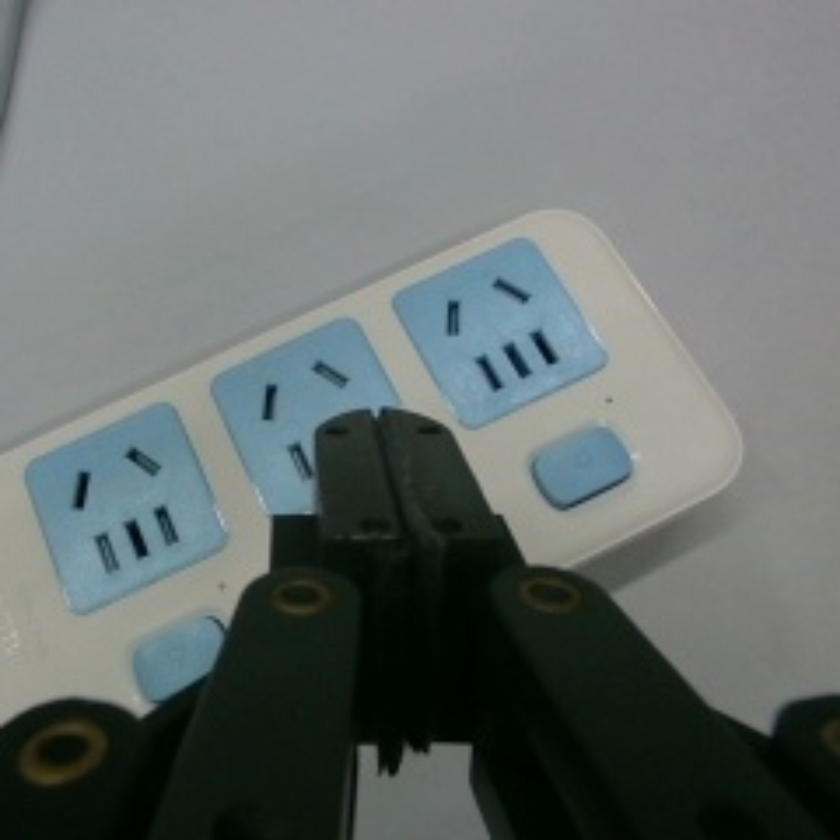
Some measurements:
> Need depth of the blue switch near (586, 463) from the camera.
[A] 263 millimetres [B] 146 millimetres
[B] 146 millimetres
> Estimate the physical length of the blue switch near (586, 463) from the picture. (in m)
0.018 metres
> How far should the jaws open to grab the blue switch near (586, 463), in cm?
1.3 centimetres
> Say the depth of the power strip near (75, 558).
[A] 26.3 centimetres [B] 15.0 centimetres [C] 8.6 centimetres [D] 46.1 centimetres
[B] 15.0 centimetres
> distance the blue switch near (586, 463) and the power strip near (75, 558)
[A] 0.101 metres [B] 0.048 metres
[A] 0.101 metres
